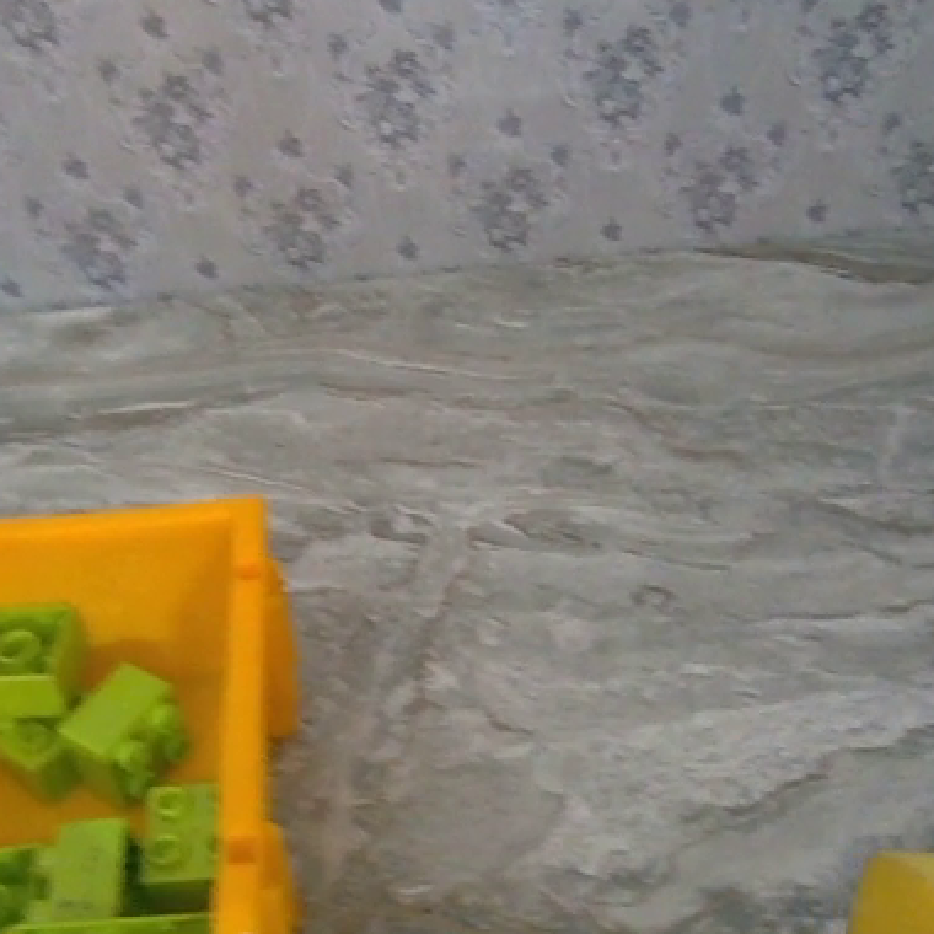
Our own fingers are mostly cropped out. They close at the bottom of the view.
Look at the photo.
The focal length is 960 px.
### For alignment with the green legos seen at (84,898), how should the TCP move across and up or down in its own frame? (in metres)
0.076 m to the left / 0.120 m down.

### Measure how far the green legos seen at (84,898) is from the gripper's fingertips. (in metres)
Approx. 0.186 m.

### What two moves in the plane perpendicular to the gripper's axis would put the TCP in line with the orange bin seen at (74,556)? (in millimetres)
92 mm to the left / 59 mm down.

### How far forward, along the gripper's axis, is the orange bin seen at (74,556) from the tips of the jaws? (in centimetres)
Approx. 20.0 cm.

